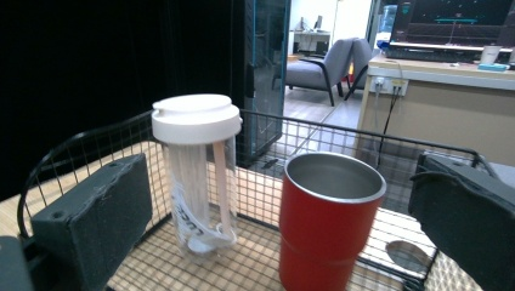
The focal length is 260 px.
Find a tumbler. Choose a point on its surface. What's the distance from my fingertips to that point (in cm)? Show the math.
Where the fingertips would meet: at (277, 165), depth ≈ 11.2 cm
Tumbler: at (328, 221), depth ≈ 20.2 cm
Ahead = object depth - fingertip depth = 20.2 - 11.2 = 9.0 cm
Right of the fingertips ≈ 4.6 cm
Down from the fingertips ≈ 4.9 cm
Straight-line distance = √(ahead² + right² + down²) = √(9.0² + 4.6² + 4.9²) = 11.2 cm
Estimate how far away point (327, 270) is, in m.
0.229
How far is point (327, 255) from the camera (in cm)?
21.8
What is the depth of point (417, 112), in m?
1.314
